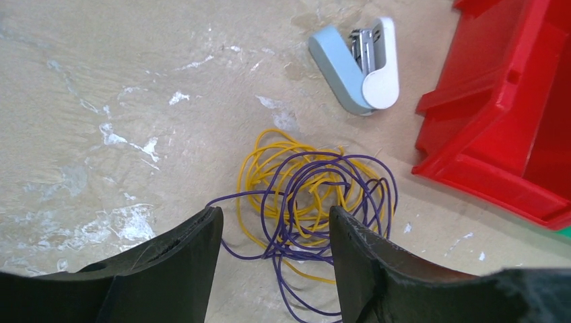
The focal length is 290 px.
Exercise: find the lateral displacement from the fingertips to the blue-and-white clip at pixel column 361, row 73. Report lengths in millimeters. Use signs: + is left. -55
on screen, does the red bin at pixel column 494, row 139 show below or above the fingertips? above
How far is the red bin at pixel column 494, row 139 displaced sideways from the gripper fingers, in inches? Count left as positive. -6.9
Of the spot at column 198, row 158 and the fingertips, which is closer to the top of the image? the spot at column 198, row 158
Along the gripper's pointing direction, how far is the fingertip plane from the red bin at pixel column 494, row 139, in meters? 0.091
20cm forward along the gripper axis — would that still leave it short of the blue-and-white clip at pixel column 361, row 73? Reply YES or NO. NO
